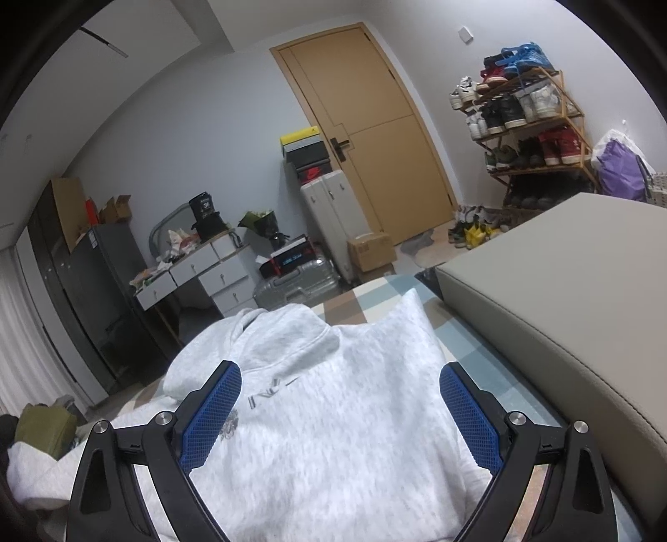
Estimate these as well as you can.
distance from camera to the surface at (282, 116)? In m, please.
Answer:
1.8
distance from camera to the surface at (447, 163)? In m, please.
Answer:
2.0
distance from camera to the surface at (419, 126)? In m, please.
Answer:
1.9
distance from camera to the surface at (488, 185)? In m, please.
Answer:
1.7
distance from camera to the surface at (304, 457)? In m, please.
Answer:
0.2
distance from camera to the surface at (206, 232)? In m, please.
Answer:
1.7
